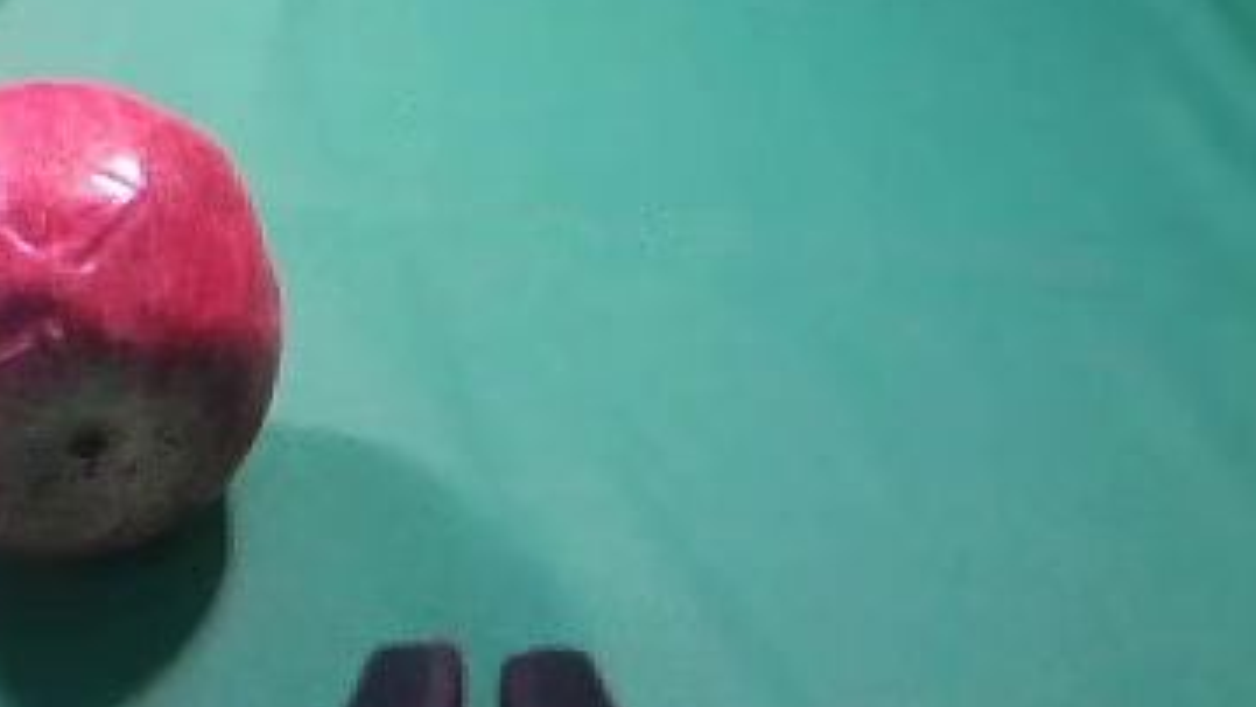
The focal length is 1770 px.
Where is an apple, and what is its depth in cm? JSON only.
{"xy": [47, 320], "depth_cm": 26.7}
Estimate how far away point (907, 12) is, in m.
0.492
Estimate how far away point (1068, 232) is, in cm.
41.1
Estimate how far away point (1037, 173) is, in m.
0.431
